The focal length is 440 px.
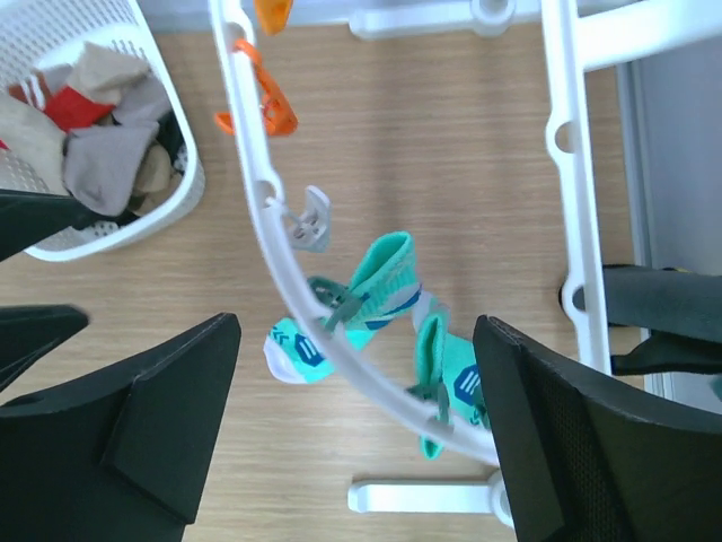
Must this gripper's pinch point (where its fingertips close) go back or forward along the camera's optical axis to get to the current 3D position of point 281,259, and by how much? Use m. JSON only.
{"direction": "forward", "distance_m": 0.037}

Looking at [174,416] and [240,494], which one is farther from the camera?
[240,494]

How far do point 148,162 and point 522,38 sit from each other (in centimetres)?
50.6

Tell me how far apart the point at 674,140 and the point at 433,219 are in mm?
299

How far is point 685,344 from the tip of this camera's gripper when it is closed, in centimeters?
33.6

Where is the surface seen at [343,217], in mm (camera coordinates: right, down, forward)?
(-25, -68, 567)

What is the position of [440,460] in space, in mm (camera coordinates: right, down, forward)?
(92, 224, 521)

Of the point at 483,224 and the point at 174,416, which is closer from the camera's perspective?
the point at 174,416

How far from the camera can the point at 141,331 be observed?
567 millimetres

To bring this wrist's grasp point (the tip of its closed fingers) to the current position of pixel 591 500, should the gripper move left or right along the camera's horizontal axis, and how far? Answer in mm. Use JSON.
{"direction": "right", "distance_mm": 42}

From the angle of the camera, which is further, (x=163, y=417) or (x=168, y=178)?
(x=168, y=178)

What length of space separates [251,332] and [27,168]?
0.357m

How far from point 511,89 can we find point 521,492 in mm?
568

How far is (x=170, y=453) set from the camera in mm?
97

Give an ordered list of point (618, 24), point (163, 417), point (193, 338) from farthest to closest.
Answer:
point (618, 24), point (193, 338), point (163, 417)

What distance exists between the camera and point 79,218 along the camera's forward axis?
249mm

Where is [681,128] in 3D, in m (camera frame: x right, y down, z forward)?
(0.372, -0.166, 0.510)

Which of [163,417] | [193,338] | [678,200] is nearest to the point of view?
[163,417]

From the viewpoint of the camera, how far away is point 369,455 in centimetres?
52.7

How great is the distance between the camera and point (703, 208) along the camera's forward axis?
0.480 m

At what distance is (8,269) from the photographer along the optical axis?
59.2 centimetres

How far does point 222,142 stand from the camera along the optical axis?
592 mm

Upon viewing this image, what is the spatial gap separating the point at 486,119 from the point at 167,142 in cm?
40.6

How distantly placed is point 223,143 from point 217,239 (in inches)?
5.17

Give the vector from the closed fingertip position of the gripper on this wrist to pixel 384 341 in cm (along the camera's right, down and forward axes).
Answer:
(2.9, 6.9, 39.3)

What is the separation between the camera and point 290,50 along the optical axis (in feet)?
1.975

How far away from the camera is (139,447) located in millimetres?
84
